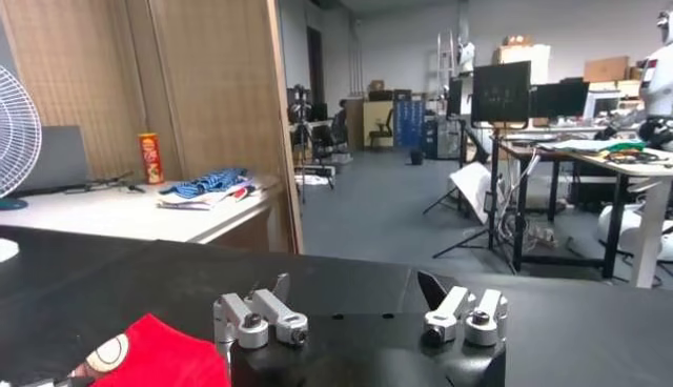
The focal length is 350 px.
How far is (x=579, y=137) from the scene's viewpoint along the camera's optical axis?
7.745 feet

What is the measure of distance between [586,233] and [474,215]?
0.856 meters

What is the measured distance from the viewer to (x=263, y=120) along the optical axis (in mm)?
1493

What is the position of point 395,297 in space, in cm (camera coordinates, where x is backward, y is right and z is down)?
(-50.7, 8.4, 14.4)

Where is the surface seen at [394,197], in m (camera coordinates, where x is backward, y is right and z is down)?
(-3.930, 0.634, -0.021)

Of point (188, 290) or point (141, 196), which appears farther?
point (141, 196)

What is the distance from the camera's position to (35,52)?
1.347 metres

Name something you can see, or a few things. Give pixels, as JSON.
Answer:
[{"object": "T-shirt", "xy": [158, 357]}]

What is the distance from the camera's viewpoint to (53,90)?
55.06 inches

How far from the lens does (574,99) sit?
322.6cm

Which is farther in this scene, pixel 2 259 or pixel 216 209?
pixel 216 209

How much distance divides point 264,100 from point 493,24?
641.8 cm

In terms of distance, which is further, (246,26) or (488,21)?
(488,21)

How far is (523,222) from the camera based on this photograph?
2027 mm

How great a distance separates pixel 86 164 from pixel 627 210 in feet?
10.493

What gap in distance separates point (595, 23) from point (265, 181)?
702.4cm

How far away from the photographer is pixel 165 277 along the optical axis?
0.606 meters

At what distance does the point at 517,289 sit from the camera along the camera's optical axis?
1.662 ft
